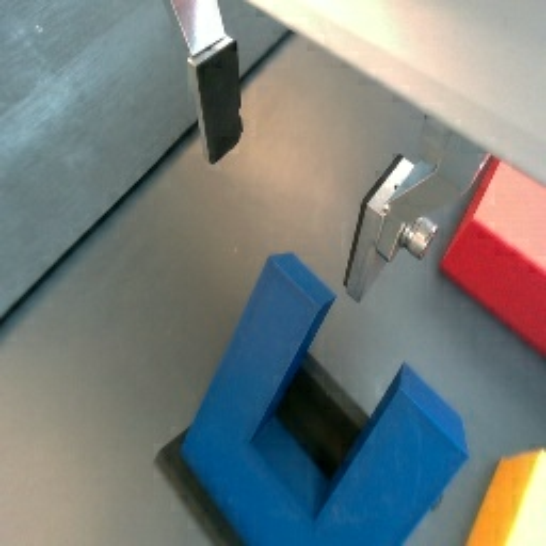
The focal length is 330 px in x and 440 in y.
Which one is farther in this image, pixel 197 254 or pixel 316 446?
pixel 197 254

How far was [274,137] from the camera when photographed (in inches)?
12.01

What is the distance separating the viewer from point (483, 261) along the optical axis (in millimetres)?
221

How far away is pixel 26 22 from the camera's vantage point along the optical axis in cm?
23.7

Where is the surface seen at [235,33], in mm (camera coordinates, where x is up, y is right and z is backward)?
(173, -30, -319)

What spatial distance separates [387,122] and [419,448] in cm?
24.5

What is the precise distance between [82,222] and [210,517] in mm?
193

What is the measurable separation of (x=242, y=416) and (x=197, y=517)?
0.148 feet

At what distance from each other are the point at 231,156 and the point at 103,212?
0.369ft

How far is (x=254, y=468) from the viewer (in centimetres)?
16.3

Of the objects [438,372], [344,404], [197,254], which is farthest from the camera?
[197,254]

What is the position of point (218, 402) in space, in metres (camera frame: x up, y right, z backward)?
(-0.050, -0.025, -0.170)

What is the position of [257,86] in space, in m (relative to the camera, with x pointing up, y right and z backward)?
(0.138, -0.010, -0.328)

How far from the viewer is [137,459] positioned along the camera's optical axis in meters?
0.210

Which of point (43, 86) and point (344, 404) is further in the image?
point (43, 86)

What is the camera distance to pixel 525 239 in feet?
0.664

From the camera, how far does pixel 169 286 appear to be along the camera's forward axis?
0.830 feet

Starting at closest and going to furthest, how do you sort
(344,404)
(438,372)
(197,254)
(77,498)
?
(344,404) → (77,498) → (438,372) → (197,254)

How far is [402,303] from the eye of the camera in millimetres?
247

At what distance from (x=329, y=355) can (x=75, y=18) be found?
10.58 inches

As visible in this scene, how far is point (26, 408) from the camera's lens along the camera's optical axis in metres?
0.222

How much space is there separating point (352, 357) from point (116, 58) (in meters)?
0.255

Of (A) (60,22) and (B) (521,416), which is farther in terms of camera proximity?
(A) (60,22)
